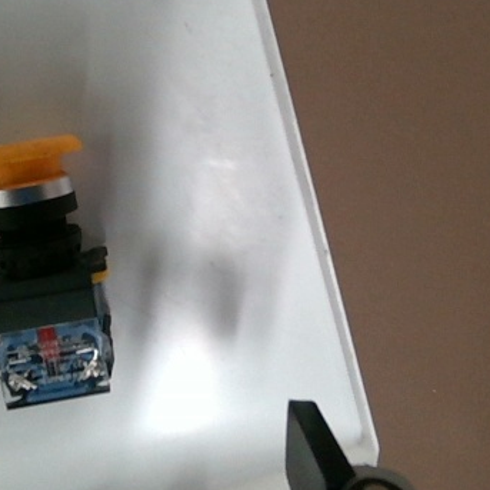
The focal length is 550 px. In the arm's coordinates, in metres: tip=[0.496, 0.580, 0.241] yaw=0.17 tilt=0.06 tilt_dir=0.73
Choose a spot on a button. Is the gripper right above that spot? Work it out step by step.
Button: pixel (42, 283)
Where the gripper would land: (130, 369)
Error right in the picture ~ -0.027 m
Error up in the picture ~ 0.037 m
Picture right, in the arm's axes = (cos(yaw), sin(yaw)) = (cos(0.17), sin(0.17)) = (0.986, 0.169)
Picture up, in the arm's axes = (-sin(yaw), cos(yaw)) = (-0.169, 0.986)
Move = error right * picture right + error up * picture up = -0.027 * (0.986, 0.169) + 0.037 * (-0.169, 0.986) = (-0.033, 0.032) m
Target = tip + move = (0.496, 0.580) + (-0.033, 0.032) = (0.463, 0.612) m
Distance to move = sqrt((-0.033)**2 + 0.032**2) = 0.046 m
Lined up (within 0.02 m)? 0.046 >= 0.02, so no
